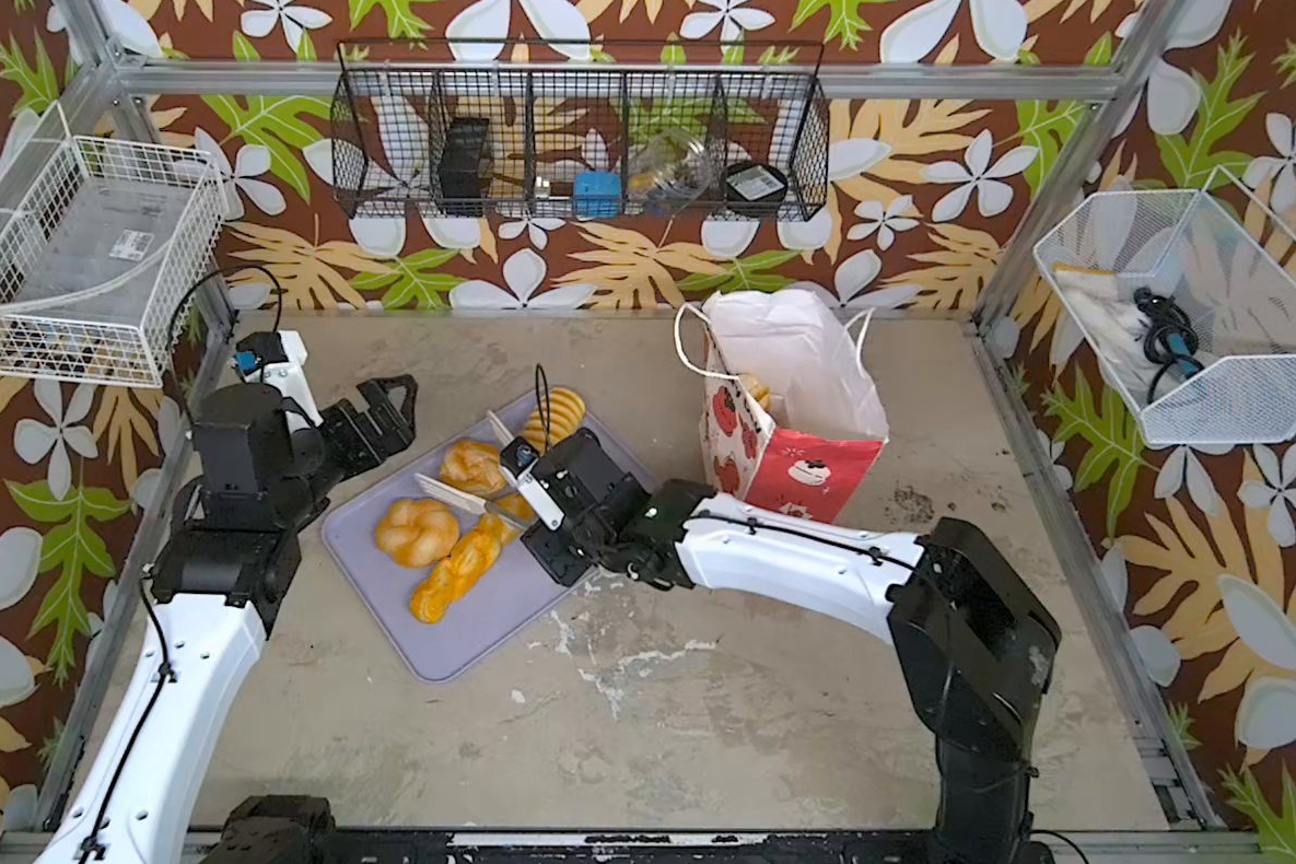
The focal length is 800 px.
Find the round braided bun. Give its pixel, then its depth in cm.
(415, 533), 96.0 cm
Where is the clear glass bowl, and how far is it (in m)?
(674, 170), 0.978 m
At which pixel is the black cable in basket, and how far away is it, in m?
(1170, 335), 0.828 m
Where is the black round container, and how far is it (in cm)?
(757, 185), 97.4 cm
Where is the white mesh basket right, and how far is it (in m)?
(1213, 324), 0.834 m
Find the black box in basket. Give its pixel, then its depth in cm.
(463, 158), 102.8 cm
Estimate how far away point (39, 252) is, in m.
0.794
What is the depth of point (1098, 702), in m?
0.863
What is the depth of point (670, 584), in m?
0.651
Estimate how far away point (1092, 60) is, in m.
0.968
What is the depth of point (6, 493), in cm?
79.3
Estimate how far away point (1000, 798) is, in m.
0.558
